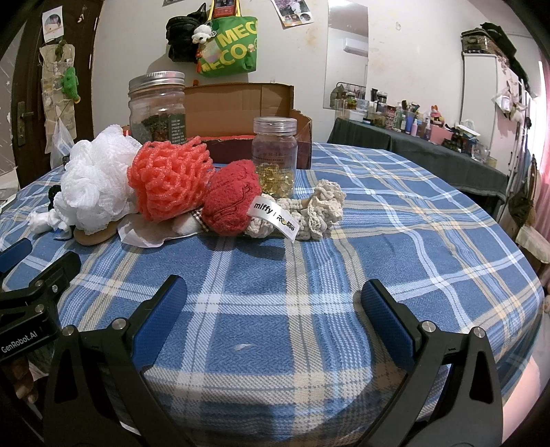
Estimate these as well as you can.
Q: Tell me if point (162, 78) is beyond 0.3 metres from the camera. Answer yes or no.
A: no
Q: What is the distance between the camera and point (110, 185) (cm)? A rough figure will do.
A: 11 centimetres
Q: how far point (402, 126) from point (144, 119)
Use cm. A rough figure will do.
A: 146 centimetres
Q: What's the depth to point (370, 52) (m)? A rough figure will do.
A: 0.99 metres
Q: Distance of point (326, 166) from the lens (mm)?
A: 314 millimetres
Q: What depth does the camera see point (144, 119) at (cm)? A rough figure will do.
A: 15 centimetres
